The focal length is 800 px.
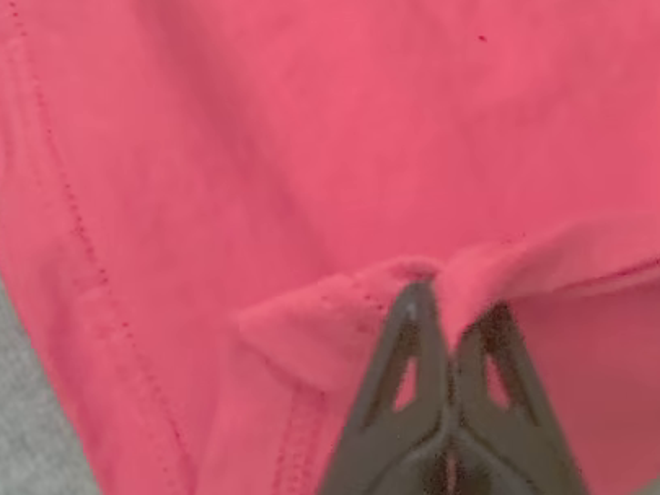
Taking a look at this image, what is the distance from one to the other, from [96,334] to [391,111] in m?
0.08

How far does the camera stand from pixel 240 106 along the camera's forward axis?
0.18 m

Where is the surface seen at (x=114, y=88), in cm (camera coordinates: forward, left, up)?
(17.6, 4.5, 3.4)

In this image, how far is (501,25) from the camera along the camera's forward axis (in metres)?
0.21

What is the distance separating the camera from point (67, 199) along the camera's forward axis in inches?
6.65

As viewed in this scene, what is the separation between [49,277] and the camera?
0.539 feet

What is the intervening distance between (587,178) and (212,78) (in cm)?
9.2

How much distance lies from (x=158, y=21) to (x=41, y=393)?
0.275 ft

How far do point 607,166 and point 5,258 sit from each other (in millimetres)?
137

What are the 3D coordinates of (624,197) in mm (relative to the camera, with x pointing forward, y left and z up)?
(190, -73, 12)

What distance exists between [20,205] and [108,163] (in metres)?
0.02

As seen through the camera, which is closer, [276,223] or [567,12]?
[276,223]

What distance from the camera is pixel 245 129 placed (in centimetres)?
18.3

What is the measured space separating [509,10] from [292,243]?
0.09 meters

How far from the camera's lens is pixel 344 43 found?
198 mm

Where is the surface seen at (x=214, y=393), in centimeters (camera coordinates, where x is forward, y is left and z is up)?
(15.7, 2.1, -2.8)

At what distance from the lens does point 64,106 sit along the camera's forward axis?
6.90 inches

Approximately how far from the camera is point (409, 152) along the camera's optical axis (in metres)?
0.19

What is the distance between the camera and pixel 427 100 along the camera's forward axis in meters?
0.19
